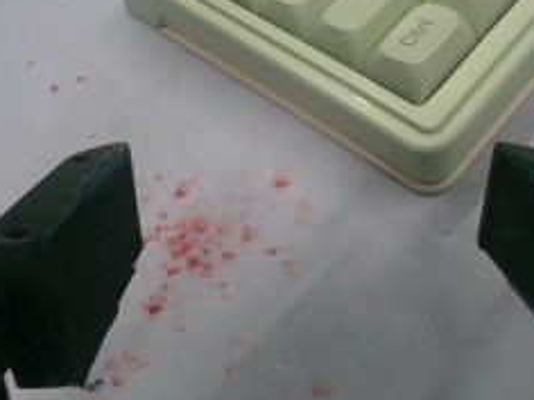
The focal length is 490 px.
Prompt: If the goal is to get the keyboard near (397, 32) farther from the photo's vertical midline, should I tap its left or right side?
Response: left

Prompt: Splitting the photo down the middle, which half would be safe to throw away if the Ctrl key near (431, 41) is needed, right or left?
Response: left

